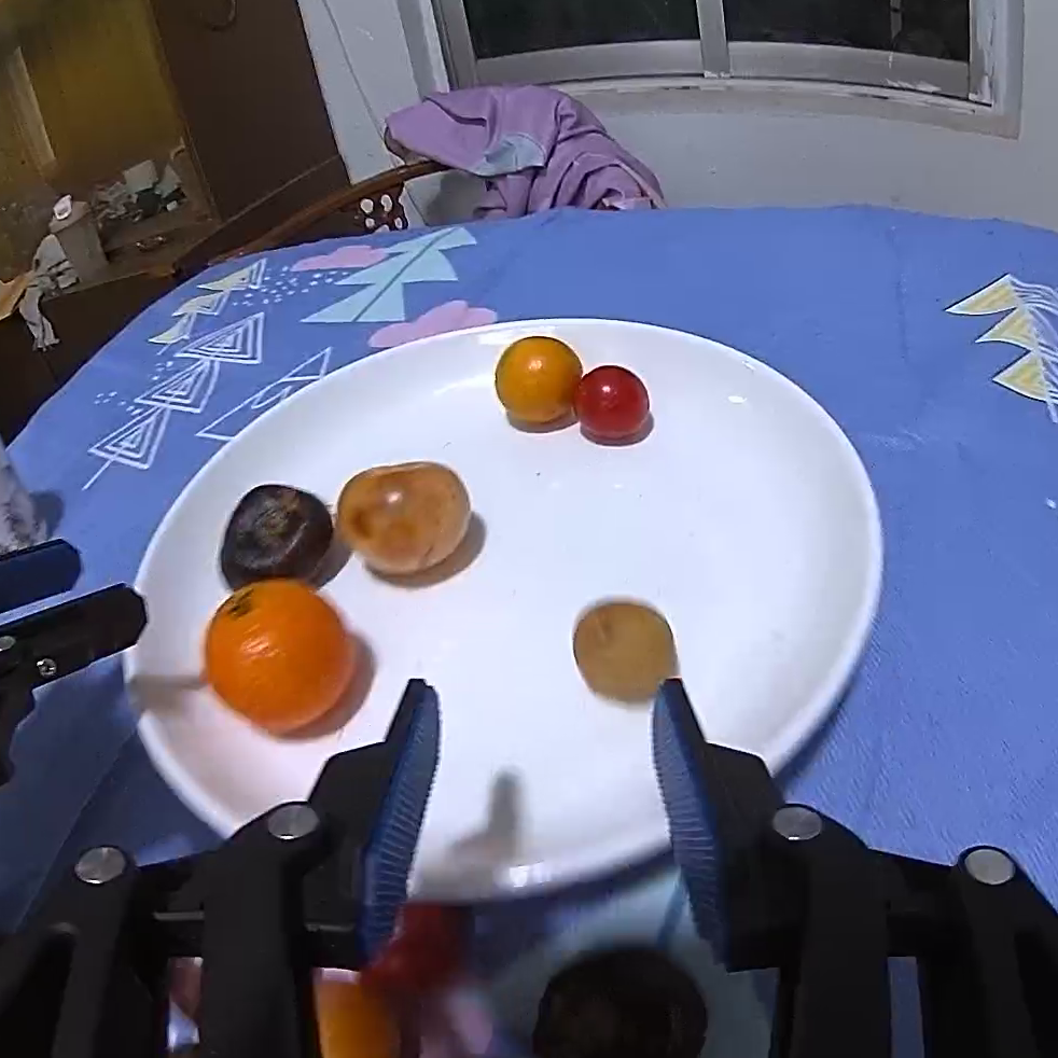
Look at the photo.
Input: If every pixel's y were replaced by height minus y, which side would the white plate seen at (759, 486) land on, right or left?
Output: right
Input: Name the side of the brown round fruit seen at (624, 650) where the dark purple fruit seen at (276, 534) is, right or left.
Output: left
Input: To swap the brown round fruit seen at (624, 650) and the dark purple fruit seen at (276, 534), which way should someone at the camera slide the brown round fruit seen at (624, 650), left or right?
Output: left
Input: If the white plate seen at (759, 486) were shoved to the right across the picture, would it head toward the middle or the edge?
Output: the edge
